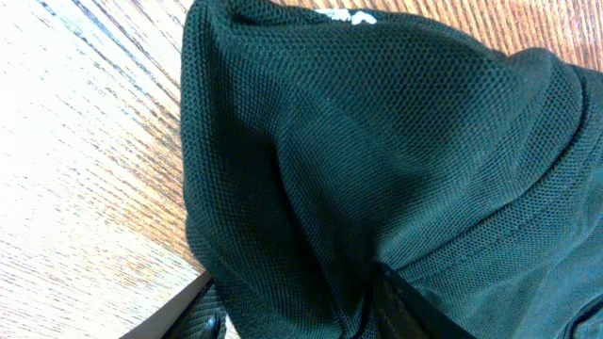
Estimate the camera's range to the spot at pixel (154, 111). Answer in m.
0.071 m
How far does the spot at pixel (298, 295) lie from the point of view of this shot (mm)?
84 mm
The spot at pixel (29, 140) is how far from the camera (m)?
0.066 m
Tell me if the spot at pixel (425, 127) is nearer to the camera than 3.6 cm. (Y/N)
N
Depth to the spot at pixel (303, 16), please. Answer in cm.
6.8 cm
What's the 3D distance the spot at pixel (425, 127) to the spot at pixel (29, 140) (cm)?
8.8 cm
